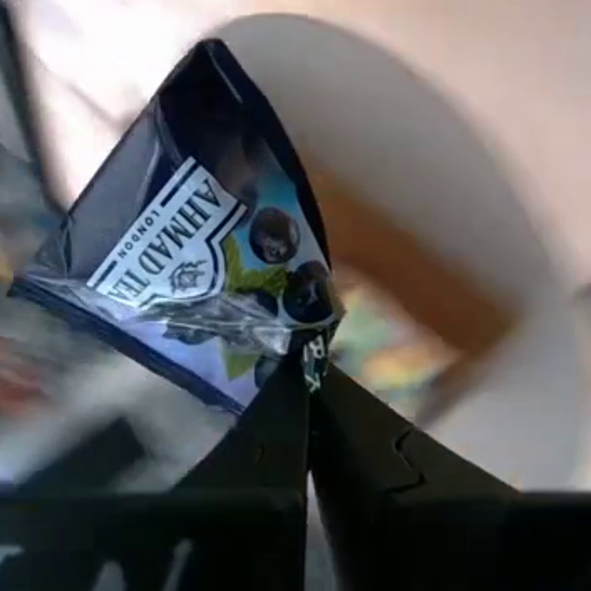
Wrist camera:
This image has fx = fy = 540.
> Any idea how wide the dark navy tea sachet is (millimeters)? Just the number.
54
